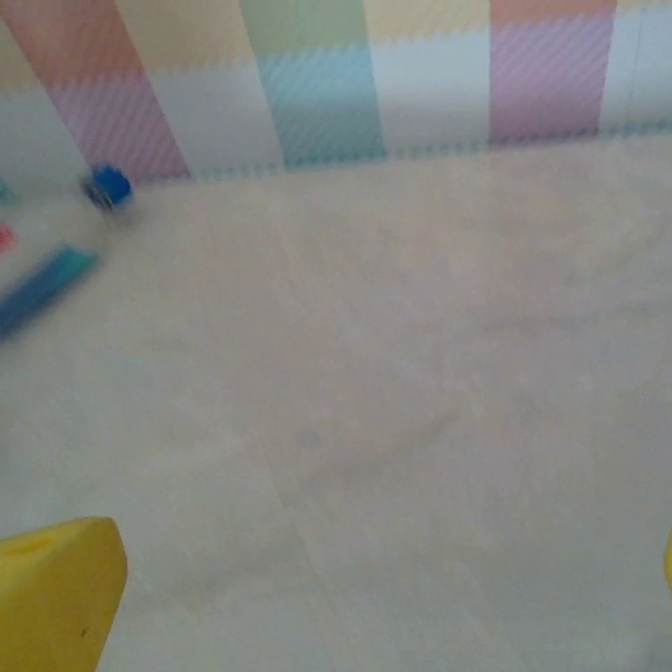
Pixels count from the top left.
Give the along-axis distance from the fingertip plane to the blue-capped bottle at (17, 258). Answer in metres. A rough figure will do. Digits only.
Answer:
0.33
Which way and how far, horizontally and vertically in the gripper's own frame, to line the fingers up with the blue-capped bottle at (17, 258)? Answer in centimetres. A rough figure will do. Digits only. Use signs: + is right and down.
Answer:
[-29, 6]
